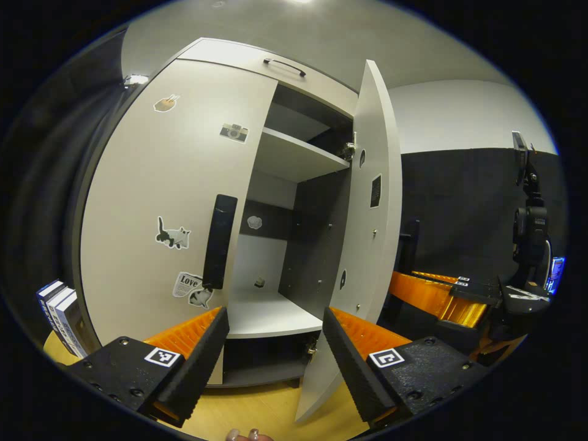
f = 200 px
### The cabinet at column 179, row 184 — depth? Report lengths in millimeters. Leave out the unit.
241

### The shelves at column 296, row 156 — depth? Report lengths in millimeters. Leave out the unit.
463

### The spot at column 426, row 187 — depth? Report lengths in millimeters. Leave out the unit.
574

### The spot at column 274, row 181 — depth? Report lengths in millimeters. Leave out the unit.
675

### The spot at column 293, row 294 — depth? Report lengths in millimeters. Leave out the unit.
591

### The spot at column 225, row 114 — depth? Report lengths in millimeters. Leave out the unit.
277

